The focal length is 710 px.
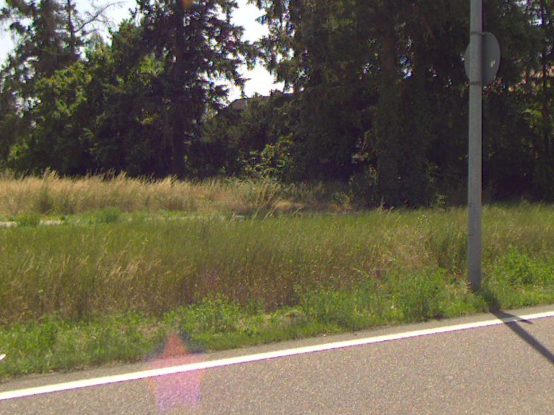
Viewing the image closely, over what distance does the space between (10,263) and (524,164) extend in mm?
29183

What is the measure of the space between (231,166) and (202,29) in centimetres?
765

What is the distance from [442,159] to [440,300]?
1067 inches

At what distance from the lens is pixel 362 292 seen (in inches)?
297

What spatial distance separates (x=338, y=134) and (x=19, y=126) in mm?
24560

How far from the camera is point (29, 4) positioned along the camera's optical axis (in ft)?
173

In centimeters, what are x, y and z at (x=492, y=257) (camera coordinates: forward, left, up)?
(1031, -298, -66)

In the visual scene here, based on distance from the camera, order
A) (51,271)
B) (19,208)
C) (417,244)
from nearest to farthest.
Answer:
1. (51,271)
2. (417,244)
3. (19,208)

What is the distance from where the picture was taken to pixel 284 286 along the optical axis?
26.1ft

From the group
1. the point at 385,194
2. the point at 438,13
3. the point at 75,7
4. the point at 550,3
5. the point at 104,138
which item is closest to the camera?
the point at 438,13

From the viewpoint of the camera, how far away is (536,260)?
962 centimetres

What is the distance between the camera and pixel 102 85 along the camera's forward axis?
126ft

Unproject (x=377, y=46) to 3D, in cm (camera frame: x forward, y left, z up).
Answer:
(2617, -361, 566)

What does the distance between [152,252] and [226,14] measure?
37.2 metres

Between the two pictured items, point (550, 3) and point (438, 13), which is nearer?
point (438, 13)

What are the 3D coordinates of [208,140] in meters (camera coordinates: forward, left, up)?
(40.02, 3.92, 3.65)

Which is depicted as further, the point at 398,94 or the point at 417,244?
the point at 398,94

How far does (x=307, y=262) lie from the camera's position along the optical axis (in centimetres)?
834

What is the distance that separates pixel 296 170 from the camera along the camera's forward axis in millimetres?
38261

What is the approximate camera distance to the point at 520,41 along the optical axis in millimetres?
24005

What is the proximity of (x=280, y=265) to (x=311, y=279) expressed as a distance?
582 mm

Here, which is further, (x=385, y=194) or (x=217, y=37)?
(x=217, y=37)

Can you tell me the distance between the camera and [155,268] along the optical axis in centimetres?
734
